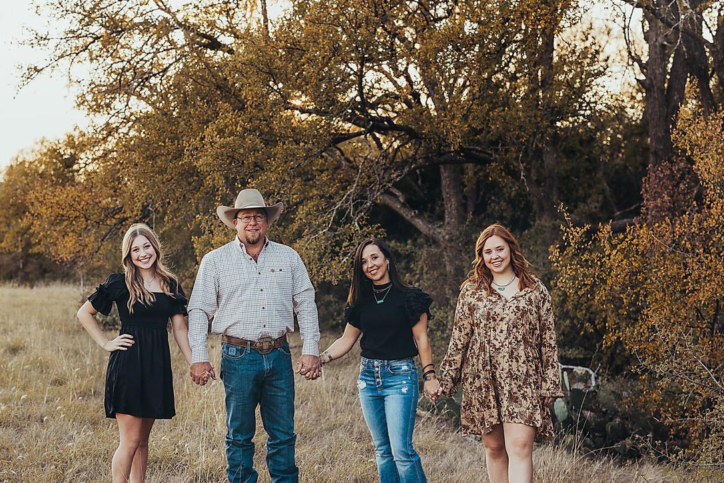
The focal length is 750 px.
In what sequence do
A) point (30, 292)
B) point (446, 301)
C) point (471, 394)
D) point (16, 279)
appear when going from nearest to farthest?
1. point (471, 394)
2. point (446, 301)
3. point (30, 292)
4. point (16, 279)

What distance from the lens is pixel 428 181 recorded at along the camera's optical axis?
1522 centimetres

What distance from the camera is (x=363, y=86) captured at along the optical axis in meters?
11.0

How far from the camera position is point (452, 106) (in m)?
10.0

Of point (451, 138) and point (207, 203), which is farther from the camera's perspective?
point (207, 203)

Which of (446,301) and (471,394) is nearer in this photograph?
(471,394)

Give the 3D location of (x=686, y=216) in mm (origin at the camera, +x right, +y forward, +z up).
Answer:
(3527, 8464, 274)

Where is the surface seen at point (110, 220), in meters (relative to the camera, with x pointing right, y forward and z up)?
(-4.85, 14.21, 0.41)

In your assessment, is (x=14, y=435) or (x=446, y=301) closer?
(x=14, y=435)

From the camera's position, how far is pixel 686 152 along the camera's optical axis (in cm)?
998

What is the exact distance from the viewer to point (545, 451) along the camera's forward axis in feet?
23.8

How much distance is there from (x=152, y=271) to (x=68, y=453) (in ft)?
7.37

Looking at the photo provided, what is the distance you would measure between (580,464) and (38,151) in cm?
1934

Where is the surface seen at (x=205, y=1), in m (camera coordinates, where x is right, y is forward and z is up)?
(-2.84, 13.51, 4.34)

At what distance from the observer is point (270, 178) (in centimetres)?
1015

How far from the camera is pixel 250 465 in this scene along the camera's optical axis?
15.8 ft

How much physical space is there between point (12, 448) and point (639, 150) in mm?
11233

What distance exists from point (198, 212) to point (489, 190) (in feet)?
17.6

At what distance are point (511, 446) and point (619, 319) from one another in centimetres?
535

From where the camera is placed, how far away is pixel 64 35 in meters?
12.7

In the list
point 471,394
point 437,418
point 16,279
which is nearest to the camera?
point 471,394

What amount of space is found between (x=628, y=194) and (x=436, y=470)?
9142 millimetres

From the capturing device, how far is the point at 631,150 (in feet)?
44.4
